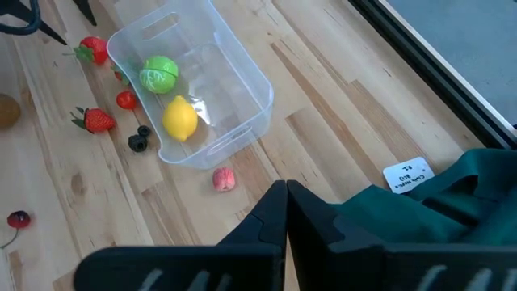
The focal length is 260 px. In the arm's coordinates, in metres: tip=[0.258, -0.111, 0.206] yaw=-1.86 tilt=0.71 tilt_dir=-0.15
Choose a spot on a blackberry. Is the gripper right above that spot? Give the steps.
Blackberry: at (141, 137)
Going straight down, the gripper lands at: (293, 222)
Error right in the picture ≈ -0.204 m
Error up in the picture ≈ 0.113 m
Picture right, in the arm's axes = (cos(yaw), sin(yaw)) = (cos(-1.86), sin(-1.86)) = (-0.285, -0.958)
Picture up, in the arm's axes = (-sin(yaw), cos(yaw)) = (0.958, -0.285)
Move = error right * picture right + error up * picture up = -0.204 * (-0.285, -0.958) + 0.113 * (0.958, -0.285) = (0.166, 0.163) m
Goal = tip + move = (0.258, -0.111) + (0.166, 0.163) = (0.424, 0.052) m
Distance to move = sqrt(0.166^2 + 0.163^2) = 0.233 m
Lined up (within 0.02 m)? 0.233 >= 0.02, so no
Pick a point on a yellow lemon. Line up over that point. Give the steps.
Yellow lemon: at (179, 120)
Going straight down, the gripper lands at: (293, 222)
Error right in the picture ≈ -0.140 m
Error up in the picture ≈ 0.125 m
Picture right, in the arm's axes = (cos(yaw), sin(yaw)) = (cos(-1.86), sin(-1.86)) = (-0.285, -0.958)
Picture up, in the arm's axes = (-sin(yaw), cos(yaw)) = (0.958, -0.285)
Move = error right * picture right + error up * picture up = -0.140 * (-0.285, -0.958) + 0.125 * (0.958, -0.285) = (0.160, 0.098) m
Goal = tip + move = (0.258, -0.111) + (0.160, 0.098) = (0.418, -0.013) m
Distance to move = sqrt(0.160^2 + 0.098^2) = 0.188 m
Already lined up (within 0.02 m)? 0.188 >= 0.02, so no
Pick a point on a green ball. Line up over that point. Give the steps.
Green ball: at (159, 74)
Going straight down, the gripper lands at: (293, 222)
Error right in the picture ≈ -0.176 m
Error up in the picture ≈ 0.196 m
Picture right, in the arm's axes = (cos(yaw), sin(yaw)) = (cos(-1.86), sin(-1.86)) = (-0.285, -0.958)
Picture up, in the arm's axes = (-sin(yaw), cos(yaw)) = (0.958, -0.285)
Move = error right * picture right + error up * picture up = -0.176 * (-0.285, -0.958) + 0.196 * (0.958, -0.285) = (0.238, 0.113) m
Goal = tip + move = (0.258, -0.111) + (0.238, 0.113) = (0.496, 0.002) m
Distance to move = sqrt(0.238^2 + 0.113^2) = 0.263 m
Already lined up (within 0.02 m)? 0.263 >= 0.02, so no
